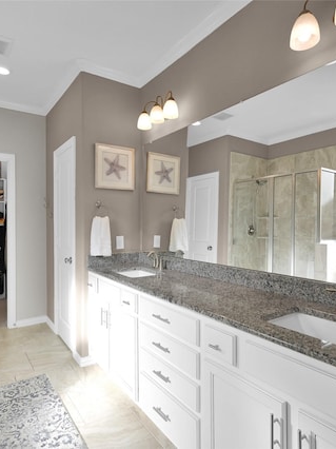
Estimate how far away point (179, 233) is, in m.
2.535
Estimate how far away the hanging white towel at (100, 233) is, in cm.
265.6
